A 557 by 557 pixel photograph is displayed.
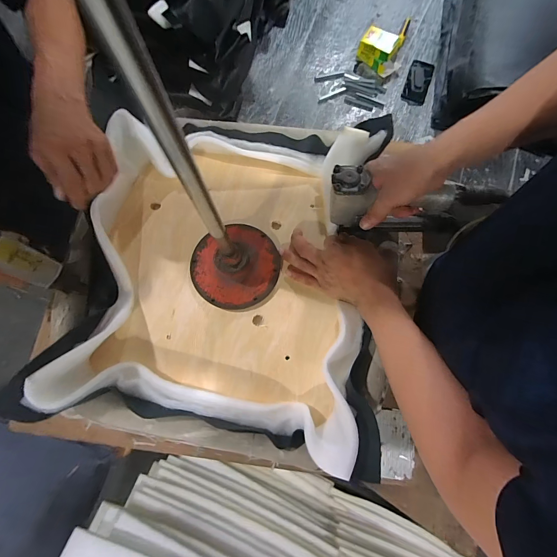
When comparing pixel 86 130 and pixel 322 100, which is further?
pixel 322 100

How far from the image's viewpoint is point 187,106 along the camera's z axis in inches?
39.08

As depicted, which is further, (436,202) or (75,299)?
(75,299)

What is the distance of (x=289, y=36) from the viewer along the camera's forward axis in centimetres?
108.0

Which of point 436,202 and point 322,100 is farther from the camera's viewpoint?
point 322,100

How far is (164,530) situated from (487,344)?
0.71 m

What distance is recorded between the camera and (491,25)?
84.6cm

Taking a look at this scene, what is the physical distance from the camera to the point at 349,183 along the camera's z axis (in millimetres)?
397

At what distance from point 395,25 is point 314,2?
31.1 cm

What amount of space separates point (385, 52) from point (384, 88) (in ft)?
0.34

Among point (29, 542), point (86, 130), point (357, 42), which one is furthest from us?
point (357, 42)

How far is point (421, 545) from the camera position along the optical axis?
106.4 centimetres

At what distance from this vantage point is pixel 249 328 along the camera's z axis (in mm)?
496

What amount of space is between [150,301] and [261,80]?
0.90m

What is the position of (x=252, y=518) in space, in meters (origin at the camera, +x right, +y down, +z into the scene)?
(-0.065, 0.616, 0.802)

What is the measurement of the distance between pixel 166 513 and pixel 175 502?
0.156ft

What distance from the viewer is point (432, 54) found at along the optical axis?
103.2cm

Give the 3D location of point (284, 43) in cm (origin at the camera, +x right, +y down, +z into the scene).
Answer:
(2.4, -83.3, 107.0)

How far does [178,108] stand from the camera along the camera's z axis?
3.260ft

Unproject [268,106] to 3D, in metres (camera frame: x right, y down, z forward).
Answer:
(-0.031, -0.573, 1.009)

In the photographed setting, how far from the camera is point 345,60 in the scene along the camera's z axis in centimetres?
105.4

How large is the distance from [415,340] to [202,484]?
0.77 m

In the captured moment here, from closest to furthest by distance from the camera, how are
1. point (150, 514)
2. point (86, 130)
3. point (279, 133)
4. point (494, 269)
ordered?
point (494, 269)
point (86, 130)
point (279, 133)
point (150, 514)
